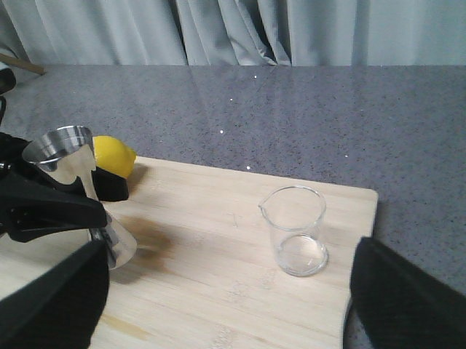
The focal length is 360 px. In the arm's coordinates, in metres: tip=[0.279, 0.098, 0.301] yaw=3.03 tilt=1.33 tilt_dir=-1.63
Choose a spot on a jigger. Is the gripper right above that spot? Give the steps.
Jigger: at (62, 153)
Going straight down, the gripper lands: below the image
Error right in the image: about -0.130 m
Error up in the image: about 0.141 m
Image right, in the arm's axes = (cos(yaw), sin(yaw)) = (cos(3.03), sin(3.03)) = (-0.994, 0.111)
Image up, in the arm's axes = (-sin(yaw), cos(yaw)) = (-0.111, -0.994)
Move = error right * image right + error up * image up = -0.130 * (-0.994, 0.111) + 0.141 * (-0.111, -0.994) = (0.114, -0.155) m
Goal = tip + move = (0.279, 0.098) + (0.114, -0.155) = (0.393, -0.057) m
Distance to move = sqrt(0.114^2 + (-0.155)^2) = 0.192 m
Lined up (within 0.02 m)? 0.192 >= 0.02, so no
